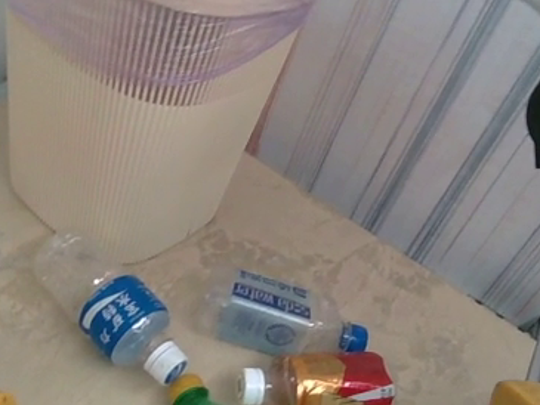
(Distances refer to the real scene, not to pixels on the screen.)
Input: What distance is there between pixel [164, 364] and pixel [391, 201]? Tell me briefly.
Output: That's roughly 456 mm.
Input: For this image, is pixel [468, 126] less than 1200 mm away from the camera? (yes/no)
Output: Yes.
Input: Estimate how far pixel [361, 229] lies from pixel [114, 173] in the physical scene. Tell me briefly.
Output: My estimate is 375 mm.
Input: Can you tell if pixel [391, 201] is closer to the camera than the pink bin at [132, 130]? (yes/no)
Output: No.
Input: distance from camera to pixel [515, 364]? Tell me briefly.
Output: It's about 662 mm away.
